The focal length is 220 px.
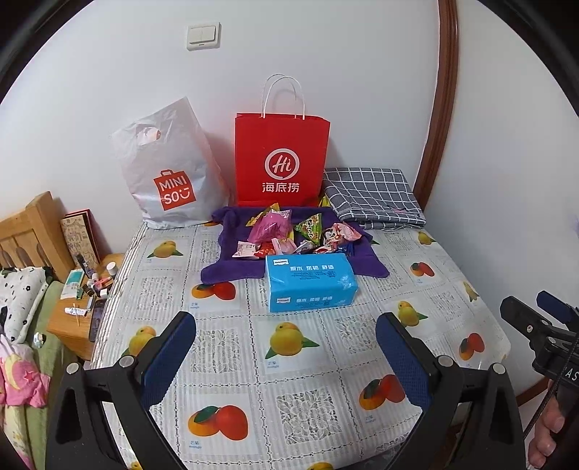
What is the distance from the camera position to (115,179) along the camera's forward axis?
53.8 centimetres

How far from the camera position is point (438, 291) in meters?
0.437

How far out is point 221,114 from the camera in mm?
509

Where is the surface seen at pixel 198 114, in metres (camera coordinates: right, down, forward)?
(-0.238, -0.374, 0.492)

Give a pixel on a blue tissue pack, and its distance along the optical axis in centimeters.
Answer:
(311,282), 36.3 centimeters

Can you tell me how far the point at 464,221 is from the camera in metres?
0.585

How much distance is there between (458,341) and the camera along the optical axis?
0.329m

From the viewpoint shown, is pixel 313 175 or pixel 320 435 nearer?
pixel 320 435

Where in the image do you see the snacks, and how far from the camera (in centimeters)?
[290, 233], 50.7 centimeters

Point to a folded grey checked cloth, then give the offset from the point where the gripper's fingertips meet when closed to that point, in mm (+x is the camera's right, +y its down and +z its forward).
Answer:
(373, 197), offset (275, -203, 515)

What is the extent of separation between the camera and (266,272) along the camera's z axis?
391 millimetres

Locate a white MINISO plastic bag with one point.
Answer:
(168, 170)

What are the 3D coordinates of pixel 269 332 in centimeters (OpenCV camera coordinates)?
(-2.7, 13.3, 34.6)

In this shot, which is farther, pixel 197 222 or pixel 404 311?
pixel 197 222

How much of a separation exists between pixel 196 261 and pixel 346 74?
657 mm

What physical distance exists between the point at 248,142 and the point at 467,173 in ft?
2.328

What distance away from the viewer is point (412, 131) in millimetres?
624

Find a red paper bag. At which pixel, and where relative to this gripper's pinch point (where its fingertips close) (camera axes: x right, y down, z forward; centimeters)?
(282,163), offset (-0.6, -25.0, 38.4)

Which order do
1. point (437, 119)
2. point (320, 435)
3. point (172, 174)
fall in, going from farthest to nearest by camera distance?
point (437, 119) → point (172, 174) → point (320, 435)

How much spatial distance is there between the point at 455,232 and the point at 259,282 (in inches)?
28.09

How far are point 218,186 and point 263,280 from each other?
0.883ft

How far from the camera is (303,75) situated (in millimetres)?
473

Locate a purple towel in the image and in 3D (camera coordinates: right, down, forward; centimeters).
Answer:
(217, 271), at (-13.0, 3.9, 41.3)
